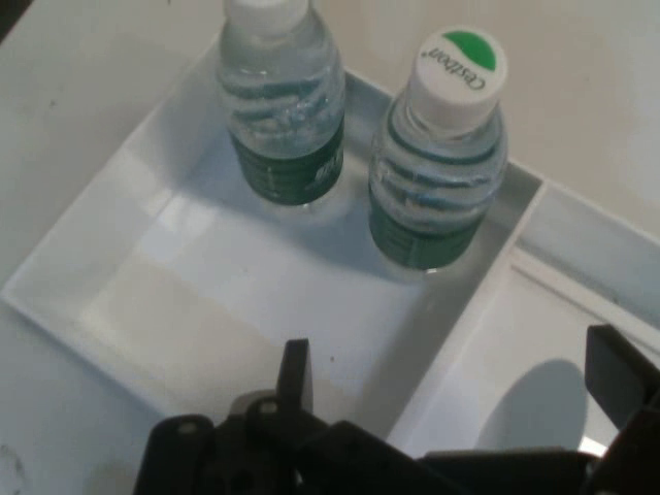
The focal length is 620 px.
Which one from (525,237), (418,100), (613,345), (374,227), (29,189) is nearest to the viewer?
(613,345)

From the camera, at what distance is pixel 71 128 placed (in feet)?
1.413

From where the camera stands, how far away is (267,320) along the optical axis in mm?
383

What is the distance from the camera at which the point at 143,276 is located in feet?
1.291

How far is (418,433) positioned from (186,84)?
0.222 m

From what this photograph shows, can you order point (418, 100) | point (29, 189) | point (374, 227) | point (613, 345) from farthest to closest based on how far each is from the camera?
point (29, 189) → point (374, 227) → point (418, 100) → point (613, 345)

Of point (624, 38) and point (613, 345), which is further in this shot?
point (624, 38)

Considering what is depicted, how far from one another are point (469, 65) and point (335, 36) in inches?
10.10

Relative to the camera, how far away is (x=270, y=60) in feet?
0.840

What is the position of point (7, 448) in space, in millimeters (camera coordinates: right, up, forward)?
(-186, -116, 363)

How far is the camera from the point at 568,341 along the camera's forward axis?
0.993 ft

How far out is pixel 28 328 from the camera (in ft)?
1.265

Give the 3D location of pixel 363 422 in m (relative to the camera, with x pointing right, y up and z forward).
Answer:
(0.019, -0.102, 0.363)

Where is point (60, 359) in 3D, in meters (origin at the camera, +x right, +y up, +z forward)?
(-0.163, -0.068, 0.379)

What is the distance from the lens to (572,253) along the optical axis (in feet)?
1.197

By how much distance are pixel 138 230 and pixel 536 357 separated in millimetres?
247

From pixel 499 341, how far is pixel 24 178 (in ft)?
1.054

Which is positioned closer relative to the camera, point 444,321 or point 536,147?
point 444,321

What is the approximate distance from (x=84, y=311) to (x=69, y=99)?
0.155 m

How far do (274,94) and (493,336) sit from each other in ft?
0.508

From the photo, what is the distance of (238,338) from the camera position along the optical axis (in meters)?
0.380

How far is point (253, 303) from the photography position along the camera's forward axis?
38.7 centimetres

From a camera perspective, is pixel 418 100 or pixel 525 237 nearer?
pixel 418 100
